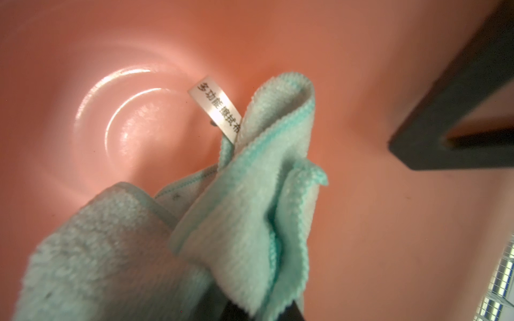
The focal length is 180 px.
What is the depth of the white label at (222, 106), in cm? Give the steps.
Real size ≈ 1.2 cm
Edges: (210, 117), (229, 100)
Size in the image = √((229 - 210)² + (117 - 100)²) = 25 px
Distance = focal length · real size / size in the image = 180 · 1.2 / 25 = 8.6 cm
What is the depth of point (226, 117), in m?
0.089
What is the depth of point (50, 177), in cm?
12.0
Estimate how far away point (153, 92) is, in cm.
13.5
